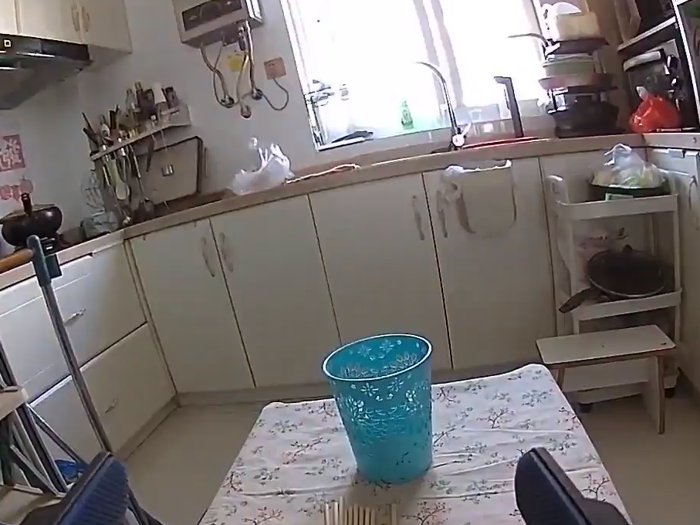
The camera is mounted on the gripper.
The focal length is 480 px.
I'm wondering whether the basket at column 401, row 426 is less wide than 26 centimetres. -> yes
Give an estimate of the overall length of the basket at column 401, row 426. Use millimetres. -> I'd say 196 millimetres.
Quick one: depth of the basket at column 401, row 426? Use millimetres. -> Close to 549 millimetres.
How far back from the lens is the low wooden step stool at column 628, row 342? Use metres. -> 1.079 metres, roughly.
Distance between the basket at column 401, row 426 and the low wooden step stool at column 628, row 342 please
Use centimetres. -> About 90.0 centimetres, straight-line.
